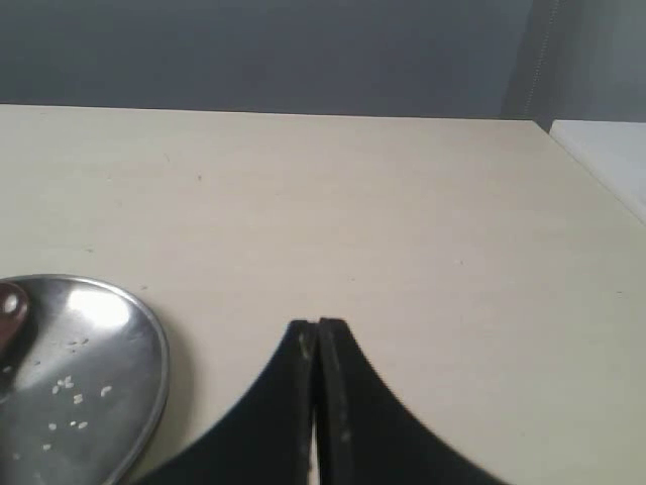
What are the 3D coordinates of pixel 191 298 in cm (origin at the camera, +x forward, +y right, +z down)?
(37.2, -9.7, 5.7)

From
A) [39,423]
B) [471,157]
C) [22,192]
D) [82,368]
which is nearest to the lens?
[39,423]

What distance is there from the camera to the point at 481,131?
66.0cm

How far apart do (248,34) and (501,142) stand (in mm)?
473

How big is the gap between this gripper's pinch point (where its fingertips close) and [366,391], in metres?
0.038

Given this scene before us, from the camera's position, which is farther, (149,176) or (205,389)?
(149,176)

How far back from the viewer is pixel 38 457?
264 millimetres

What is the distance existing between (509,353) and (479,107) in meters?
0.753

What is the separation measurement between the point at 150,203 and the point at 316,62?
52.9cm

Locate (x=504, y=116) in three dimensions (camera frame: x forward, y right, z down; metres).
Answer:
(1.021, 0.372, -0.215)

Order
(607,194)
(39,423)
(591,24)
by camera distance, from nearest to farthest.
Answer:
1. (39,423)
2. (607,194)
3. (591,24)

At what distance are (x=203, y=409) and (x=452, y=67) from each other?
32.56 inches

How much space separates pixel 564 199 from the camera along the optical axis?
1.728 ft

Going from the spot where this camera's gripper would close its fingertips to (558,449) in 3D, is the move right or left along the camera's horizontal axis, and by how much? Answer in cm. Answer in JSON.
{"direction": "right", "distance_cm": 13.7}

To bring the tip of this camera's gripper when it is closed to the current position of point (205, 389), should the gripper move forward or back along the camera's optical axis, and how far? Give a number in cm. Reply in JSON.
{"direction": "forward", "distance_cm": 18.8}

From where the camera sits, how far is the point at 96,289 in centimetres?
35.3

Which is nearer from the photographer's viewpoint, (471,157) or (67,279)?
(67,279)

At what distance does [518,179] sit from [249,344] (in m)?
0.370

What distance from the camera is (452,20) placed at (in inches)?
35.21

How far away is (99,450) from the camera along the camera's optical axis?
0.268 m

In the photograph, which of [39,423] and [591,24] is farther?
[591,24]

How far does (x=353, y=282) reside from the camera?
1.307 ft

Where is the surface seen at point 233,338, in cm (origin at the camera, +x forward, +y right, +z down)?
(34.3, -6.1, 8.0)

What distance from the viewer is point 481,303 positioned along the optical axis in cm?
38.8

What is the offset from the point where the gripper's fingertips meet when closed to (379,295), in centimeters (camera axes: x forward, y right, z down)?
(26.7, 4.5, 2.5)

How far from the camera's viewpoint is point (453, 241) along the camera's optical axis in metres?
0.452

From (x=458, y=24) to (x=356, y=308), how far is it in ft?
2.320
